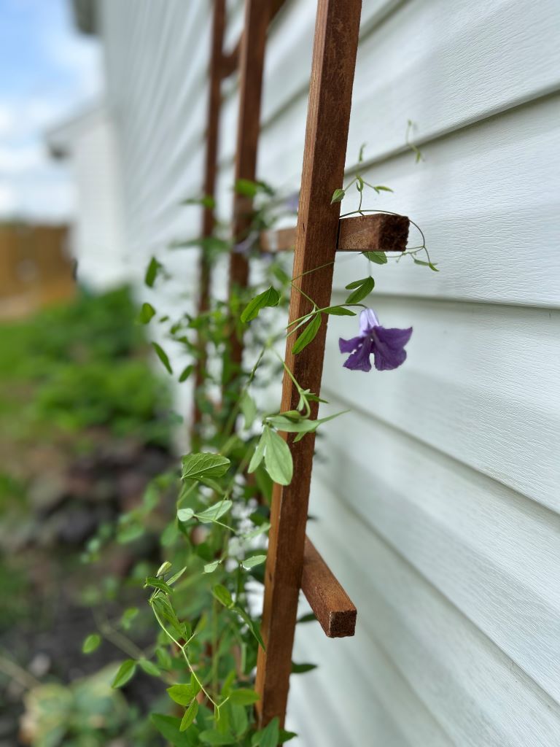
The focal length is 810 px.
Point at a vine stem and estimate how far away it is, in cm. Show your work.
Pixel: (186, 659)
Opposite edges: (154, 597), (219, 715)
Size in pixels = √((219 - 154)² + (715 - 597)²) = 135 px
True size ≈ 8.4 cm
Depth = focal length × true size / size in pixels = 810 × 8.4 / 135 = 50.4 cm
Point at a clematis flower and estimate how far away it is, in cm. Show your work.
Pixel: (375, 345)
Opposite edges: (340, 349), (409, 339)
Size in pixels = √((409 - 340)² + (349 - 339)²) = 70 px
True size ≈ 4.5 cm
Depth = focal length × true size / size in pixels = 810 × 4.5 / 70 = 52.1 cm
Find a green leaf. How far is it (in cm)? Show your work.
Pixel: (301, 424)
Opposite edges: (267, 422), (348, 411)
Size in pixels = √((348 - 267)² + (422 - 411)²) = 82 px
True size ≈ 5.1 cm
Depth = focal length × true size / size in pixels = 810 × 5.1 / 82 = 50.4 cm
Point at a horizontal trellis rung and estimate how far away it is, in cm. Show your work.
Pixel: (351, 235)
Opposite edges: (260, 241), (407, 230)
Size in pixels = √((407 - 260)² + (241 - 230)²) = 147 px
True size ≈ 8.9 cm
Depth = focal length × true size / size in pixels = 810 × 8.9 / 147 = 49.0 cm
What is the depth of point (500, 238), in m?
0.511
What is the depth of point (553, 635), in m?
0.480
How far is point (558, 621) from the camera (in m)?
0.477
